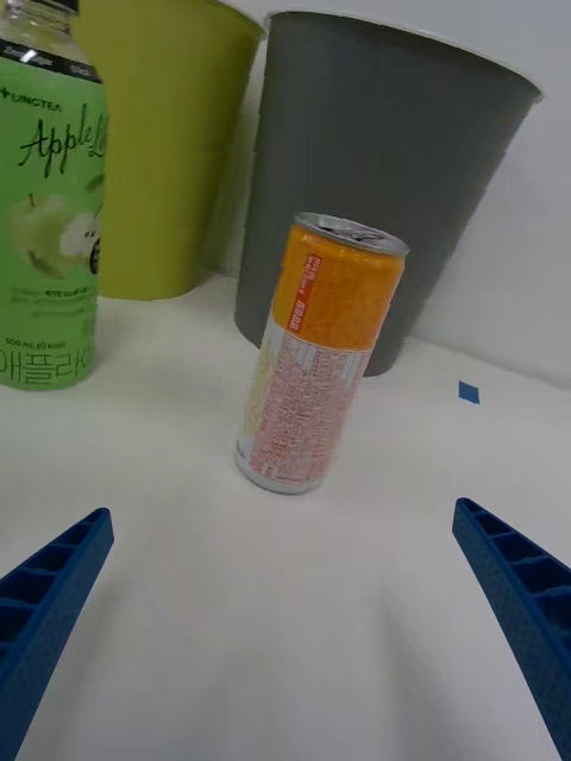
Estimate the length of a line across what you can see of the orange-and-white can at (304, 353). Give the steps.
Actual size ≈ 5.0 cm
Endpoints: (261, 341), (364, 372)
Size in the image = √((364 - 261)² + (372 - 341)²) = 108 px
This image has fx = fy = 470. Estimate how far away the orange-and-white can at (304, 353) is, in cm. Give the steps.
Depth = focal length × actual size / size in the image = 470 × 5.0 / 108 = 21.8 cm
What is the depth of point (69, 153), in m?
0.21
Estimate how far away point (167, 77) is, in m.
0.32
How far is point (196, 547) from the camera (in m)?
0.20
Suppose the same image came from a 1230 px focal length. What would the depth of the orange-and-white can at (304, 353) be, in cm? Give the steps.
Depth = focal length × actual size / size in the image = 1230 × 5.0 / 108 = 56.9 cm
